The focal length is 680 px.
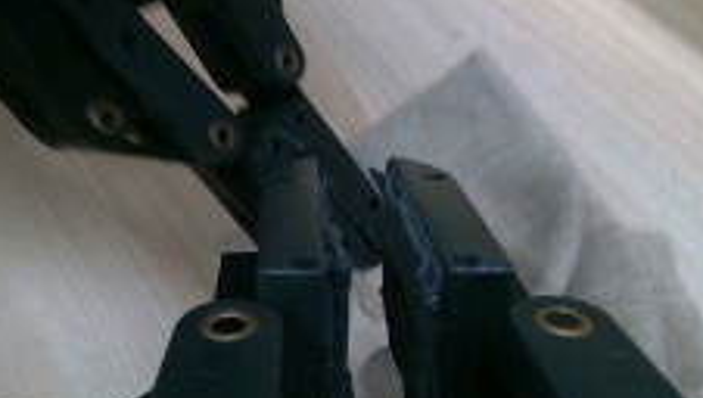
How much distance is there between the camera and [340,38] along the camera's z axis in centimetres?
19.2

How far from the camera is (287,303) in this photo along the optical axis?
70mm

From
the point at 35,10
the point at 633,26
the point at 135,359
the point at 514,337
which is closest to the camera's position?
the point at 514,337

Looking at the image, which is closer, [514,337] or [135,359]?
[514,337]

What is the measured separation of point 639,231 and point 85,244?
138 millimetres

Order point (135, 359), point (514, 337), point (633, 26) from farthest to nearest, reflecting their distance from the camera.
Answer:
point (633, 26), point (135, 359), point (514, 337)

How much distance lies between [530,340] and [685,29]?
151mm

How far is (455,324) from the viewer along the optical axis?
7.1 centimetres

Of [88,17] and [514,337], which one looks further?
[88,17]

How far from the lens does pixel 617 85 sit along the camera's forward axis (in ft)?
0.590

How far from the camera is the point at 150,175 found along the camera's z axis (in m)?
0.180

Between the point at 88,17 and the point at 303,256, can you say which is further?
the point at 88,17

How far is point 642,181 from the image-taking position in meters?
0.170

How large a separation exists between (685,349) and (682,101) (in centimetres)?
6.3

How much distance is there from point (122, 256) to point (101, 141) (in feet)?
0.227

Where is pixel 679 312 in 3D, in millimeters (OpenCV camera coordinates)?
(73, 25, 158)

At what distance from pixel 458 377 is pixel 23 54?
3.04 inches

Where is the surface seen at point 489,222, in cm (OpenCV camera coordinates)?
(3.3, 0.6, 16.9)

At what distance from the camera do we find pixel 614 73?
0.596ft

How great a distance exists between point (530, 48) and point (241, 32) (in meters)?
0.091

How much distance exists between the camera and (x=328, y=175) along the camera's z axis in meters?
0.135

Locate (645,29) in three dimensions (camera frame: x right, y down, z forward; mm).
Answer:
(78, -46, 185)

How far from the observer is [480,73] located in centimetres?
18.4
